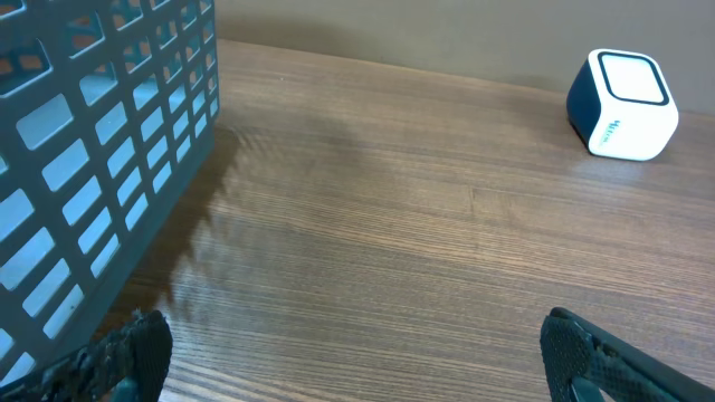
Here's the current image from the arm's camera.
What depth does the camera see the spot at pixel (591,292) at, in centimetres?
Maybe 29.0 centimetres.
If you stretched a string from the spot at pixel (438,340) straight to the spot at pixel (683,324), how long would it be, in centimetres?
19.6 centimetres
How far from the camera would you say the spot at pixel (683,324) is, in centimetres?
27.6 centimetres or so.
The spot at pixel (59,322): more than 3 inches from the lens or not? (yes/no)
yes
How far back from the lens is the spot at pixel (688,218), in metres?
0.369 metres.
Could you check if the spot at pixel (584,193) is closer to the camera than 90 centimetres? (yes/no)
yes
